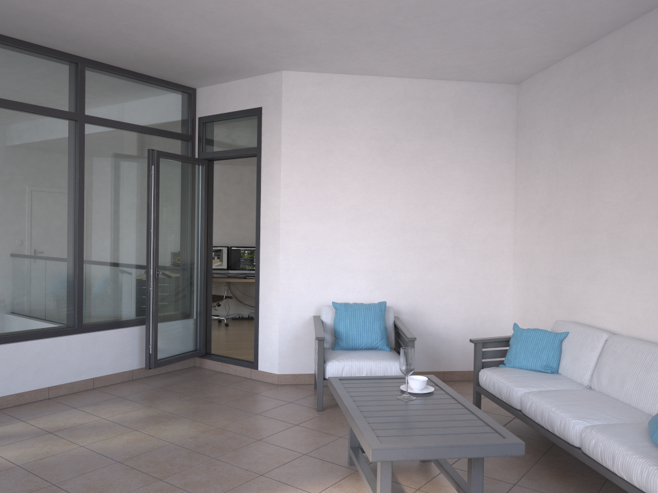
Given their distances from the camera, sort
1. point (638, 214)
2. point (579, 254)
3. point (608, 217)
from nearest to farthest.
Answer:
point (638, 214) → point (608, 217) → point (579, 254)

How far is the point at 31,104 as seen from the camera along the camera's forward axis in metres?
4.58

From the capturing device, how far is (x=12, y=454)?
353 cm

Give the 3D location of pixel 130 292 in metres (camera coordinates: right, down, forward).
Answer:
(-1.88, 0.43, 5.39)

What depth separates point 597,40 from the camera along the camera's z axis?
4298 millimetres

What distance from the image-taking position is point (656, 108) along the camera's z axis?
12.1 feet

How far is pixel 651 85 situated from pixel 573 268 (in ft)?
4.91

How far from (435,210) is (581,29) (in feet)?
6.57

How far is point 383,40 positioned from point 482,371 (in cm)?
266

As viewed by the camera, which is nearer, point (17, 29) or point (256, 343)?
point (17, 29)

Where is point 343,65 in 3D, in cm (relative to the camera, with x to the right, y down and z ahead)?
(13, -160, 505)

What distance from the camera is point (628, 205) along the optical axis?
3.93 meters

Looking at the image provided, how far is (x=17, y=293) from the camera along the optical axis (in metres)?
4.56

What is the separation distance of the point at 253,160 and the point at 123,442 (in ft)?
20.2

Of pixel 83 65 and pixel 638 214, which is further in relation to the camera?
pixel 83 65

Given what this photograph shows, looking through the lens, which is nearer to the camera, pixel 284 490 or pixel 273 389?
pixel 284 490

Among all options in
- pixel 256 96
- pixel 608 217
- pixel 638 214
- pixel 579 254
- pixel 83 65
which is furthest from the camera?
pixel 256 96

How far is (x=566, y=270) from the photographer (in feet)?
15.3

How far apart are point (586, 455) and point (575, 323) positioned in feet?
4.61

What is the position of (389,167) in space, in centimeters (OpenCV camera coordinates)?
(57, -75, 539)

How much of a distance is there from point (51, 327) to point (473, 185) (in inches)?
158

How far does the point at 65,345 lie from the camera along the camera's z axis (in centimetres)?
482

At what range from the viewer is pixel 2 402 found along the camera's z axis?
14.5 ft
